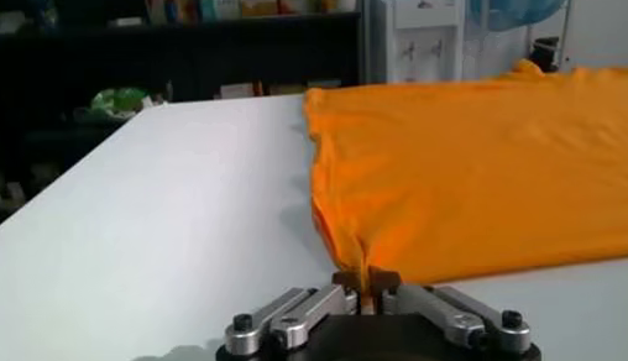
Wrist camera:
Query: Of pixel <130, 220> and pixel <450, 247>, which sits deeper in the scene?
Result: Pixel <130, 220>
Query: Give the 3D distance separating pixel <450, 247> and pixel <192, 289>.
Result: 0.16 m
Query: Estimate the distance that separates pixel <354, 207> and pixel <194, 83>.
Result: 1.72 m
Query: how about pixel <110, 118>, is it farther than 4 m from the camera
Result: No
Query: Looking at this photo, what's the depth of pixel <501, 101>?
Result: 0.51 m
